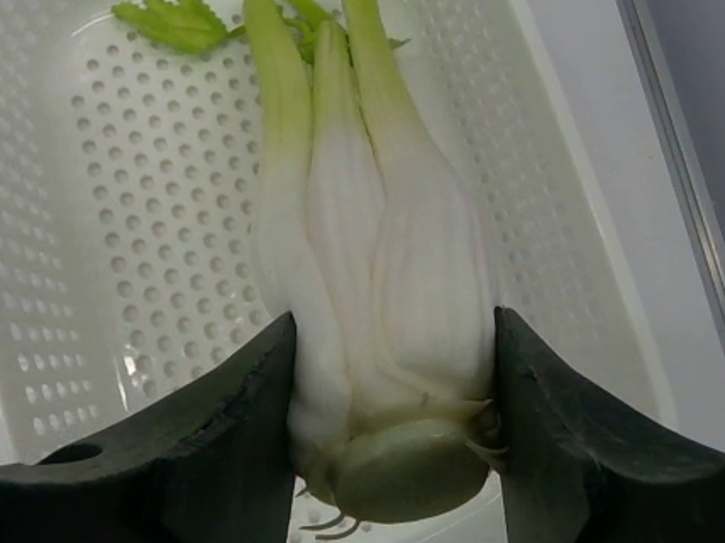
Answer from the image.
Please tell me the depth of the white basket at pixel column 31, row 185 as seen from the camera.

The camera sees the white basket at pixel column 31, row 185 at a depth of 11.4 inches.

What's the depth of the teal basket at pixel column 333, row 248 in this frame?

This image doesn't seem to have a teal basket in it.

Which is farther out, the surface at column 236, row 396 or the surface at column 722, row 273?

Measured from the camera, the farther of the surface at column 236, row 396 and the surface at column 722, row 273 is the surface at column 722, row 273.

